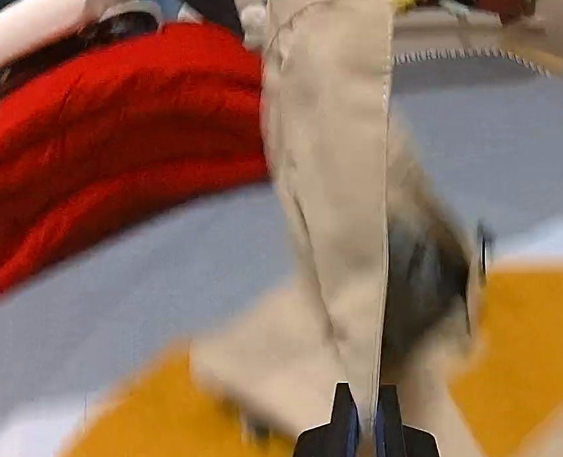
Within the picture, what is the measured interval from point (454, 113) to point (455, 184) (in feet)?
0.91

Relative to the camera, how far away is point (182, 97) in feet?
1.76

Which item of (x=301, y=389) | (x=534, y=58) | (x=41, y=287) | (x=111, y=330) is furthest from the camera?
(x=534, y=58)

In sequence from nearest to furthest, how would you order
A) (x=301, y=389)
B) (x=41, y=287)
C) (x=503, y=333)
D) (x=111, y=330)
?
(x=301, y=389) → (x=503, y=333) → (x=111, y=330) → (x=41, y=287)

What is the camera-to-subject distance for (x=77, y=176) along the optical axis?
0.56 meters

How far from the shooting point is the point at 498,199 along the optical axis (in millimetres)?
498

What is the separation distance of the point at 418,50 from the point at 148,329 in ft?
3.47

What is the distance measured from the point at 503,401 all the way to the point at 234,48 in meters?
0.57

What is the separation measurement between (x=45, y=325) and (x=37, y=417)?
144 mm

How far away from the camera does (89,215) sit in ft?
1.88

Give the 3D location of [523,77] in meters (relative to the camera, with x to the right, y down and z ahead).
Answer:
(0.608, -0.429, 0.882)

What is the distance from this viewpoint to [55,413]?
0.36m

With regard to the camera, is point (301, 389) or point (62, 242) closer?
point (301, 389)

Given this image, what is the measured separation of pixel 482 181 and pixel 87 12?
667mm

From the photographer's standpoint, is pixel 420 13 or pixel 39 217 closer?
pixel 39 217

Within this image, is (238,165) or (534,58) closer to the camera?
(238,165)

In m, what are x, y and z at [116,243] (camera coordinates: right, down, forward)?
(-0.252, 0.015, 0.580)

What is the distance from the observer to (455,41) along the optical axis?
1.06 metres

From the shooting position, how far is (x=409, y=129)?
0.70 meters

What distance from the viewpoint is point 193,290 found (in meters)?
0.47

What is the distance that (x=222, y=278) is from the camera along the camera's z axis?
473 millimetres

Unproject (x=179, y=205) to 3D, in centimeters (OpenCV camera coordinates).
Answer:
(-16.2, -3.9, 62.5)

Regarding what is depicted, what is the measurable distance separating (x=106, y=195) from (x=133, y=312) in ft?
0.69
